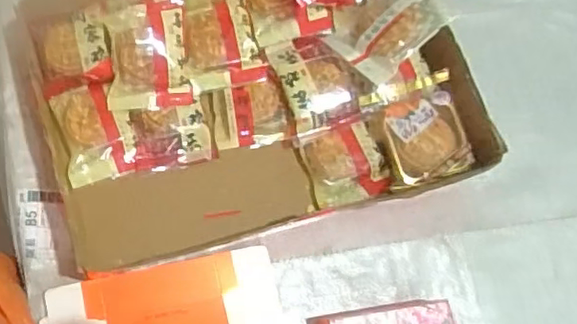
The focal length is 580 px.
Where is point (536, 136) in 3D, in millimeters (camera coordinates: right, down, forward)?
(298, -30, 805)

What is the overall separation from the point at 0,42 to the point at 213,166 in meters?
0.321

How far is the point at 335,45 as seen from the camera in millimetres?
740

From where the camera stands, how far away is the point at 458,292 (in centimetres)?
70.8

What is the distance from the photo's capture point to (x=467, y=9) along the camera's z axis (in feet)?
2.744

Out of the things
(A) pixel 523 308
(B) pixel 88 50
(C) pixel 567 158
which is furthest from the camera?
(C) pixel 567 158

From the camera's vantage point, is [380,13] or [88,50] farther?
[380,13]

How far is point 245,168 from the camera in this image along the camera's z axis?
2.314 feet

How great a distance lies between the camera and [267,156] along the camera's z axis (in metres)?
0.713

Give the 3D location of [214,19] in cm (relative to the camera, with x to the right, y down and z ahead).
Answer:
(-9.2, -17.4, 71.3)

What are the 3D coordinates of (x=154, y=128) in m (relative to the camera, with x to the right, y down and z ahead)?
(-0.159, -0.040, 0.675)

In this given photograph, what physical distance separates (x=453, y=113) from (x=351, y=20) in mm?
167

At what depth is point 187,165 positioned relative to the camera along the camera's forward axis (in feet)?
2.271

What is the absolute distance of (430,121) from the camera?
0.714 m

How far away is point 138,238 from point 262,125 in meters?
0.201

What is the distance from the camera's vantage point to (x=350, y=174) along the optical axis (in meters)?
0.717

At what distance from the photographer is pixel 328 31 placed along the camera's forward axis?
75.5cm

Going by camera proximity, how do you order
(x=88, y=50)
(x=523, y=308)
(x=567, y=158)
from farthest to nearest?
1. (x=567, y=158)
2. (x=523, y=308)
3. (x=88, y=50)

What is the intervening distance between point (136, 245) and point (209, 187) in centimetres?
11.1

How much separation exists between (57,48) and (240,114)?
9.06 inches

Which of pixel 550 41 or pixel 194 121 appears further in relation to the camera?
pixel 550 41

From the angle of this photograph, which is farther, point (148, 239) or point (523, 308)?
point (523, 308)

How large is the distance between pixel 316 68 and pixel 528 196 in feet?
0.978
